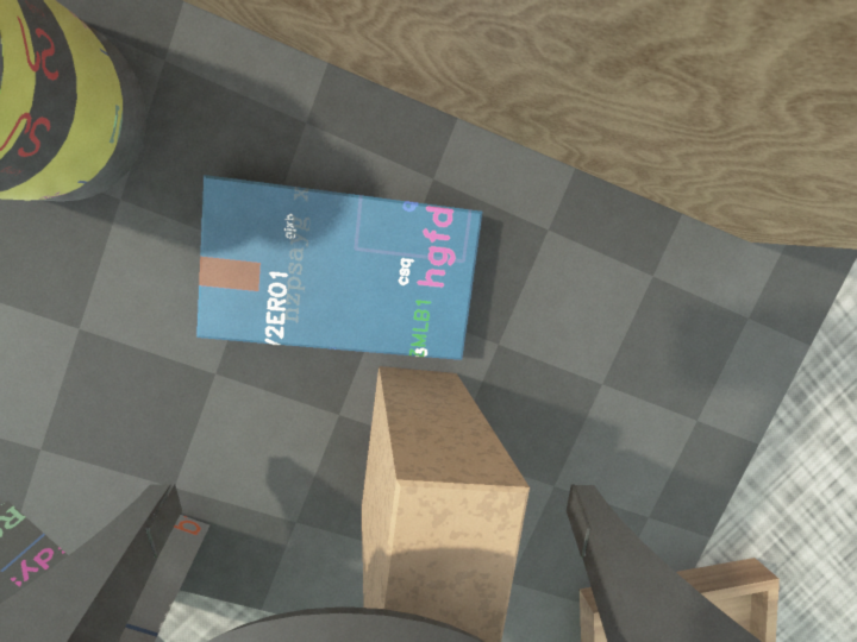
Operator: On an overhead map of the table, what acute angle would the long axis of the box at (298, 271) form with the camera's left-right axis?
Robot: 7 deg.
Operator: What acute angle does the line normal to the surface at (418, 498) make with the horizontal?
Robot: 90 deg.
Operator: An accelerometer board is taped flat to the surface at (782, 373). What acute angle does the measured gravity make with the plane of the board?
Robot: 90 deg.
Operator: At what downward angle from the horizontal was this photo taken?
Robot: 76 deg.
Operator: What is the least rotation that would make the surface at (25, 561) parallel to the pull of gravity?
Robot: 41 deg.
